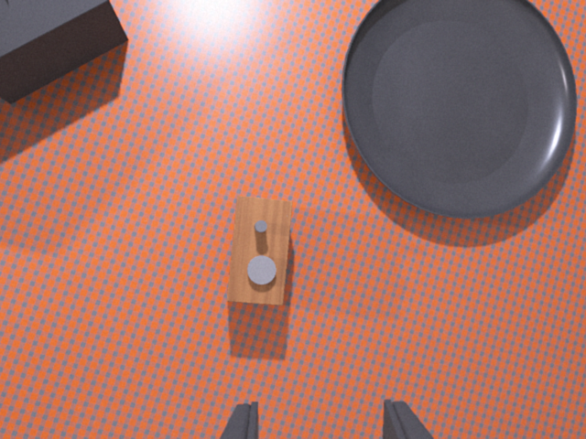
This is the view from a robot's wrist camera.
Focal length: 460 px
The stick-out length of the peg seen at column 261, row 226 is 0.016 meters.
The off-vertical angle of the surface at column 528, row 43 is 67 degrees.
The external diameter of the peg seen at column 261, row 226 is 0.009 meters.
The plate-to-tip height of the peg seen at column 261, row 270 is 0.006 meters.
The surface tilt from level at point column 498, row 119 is 0 degrees.
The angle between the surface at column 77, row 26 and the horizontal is 90 degrees.
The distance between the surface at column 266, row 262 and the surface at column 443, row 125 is 0.224 meters.
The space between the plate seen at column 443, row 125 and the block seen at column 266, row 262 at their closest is 0.077 meters.
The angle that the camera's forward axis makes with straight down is 8 degrees.
